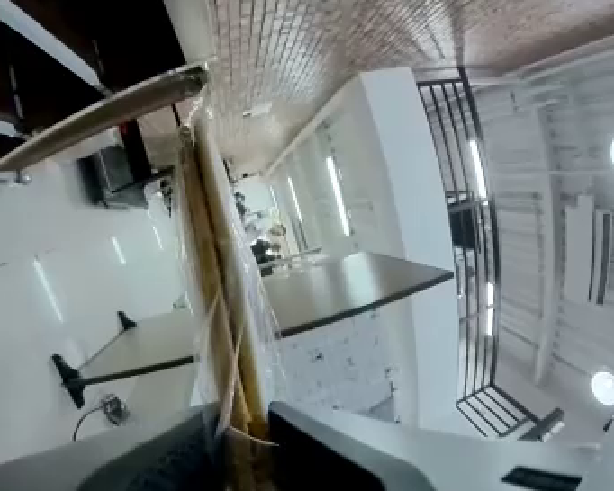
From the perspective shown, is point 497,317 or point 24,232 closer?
point 24,232

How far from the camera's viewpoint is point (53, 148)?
68.1 cm

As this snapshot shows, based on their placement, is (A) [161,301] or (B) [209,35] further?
(A) [161,301]

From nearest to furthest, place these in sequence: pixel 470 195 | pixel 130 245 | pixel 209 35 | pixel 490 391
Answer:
pixel 209 35, pixel 130 245, pixel 470 195, pixel 490 391

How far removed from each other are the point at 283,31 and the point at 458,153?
2.535 m

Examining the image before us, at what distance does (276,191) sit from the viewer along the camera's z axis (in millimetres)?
5219

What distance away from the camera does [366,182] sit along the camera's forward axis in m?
3.113

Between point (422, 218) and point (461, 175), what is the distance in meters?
0.923

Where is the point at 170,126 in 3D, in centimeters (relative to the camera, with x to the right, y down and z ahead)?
(-118.7, -109.8, 213.4)

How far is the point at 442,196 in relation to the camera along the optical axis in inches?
110.89

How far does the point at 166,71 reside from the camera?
22.72 inches

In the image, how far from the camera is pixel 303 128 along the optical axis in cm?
424.6

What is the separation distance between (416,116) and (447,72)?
921mm

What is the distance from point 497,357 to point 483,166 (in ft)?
8.645

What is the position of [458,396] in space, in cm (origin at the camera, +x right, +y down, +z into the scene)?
(230.0, 215.1, 353.5)

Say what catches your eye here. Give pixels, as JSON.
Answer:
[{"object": "slipper", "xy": [220, 295]}]

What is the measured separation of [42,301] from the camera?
2.841 ft

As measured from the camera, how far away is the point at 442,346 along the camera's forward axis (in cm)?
304.1
